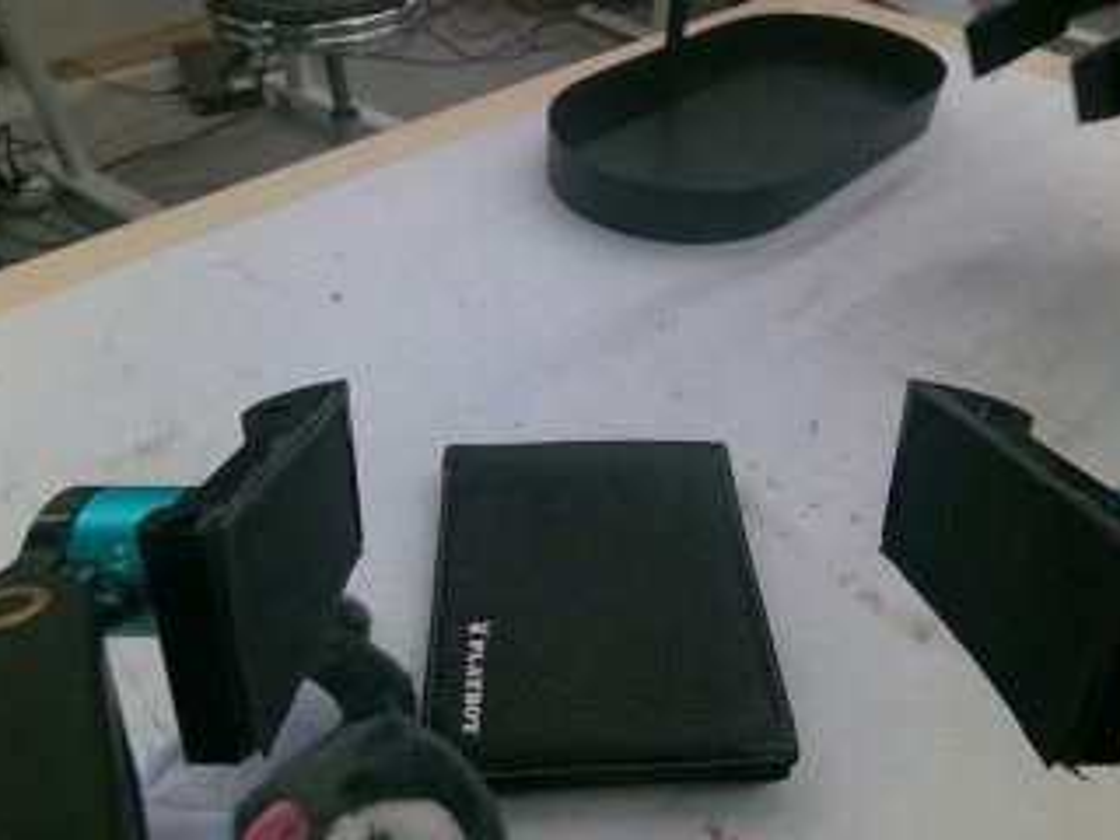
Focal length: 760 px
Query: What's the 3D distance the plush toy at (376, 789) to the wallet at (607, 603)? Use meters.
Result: Going straight from the plush toy at (376, 789) to the wallet at (607, 603) covers 0.091 meters.
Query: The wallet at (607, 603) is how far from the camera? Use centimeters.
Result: The wallet at (607, 603) sits 21.9 centimeters from the camera.
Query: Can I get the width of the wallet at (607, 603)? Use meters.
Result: To fit around the wallet at (607, 603), the fingers should spread 0.094 meters.
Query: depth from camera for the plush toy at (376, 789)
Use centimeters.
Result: From the viewpoint of this photo, the plush toy at (376, 789) is 14.4 centimeters away.
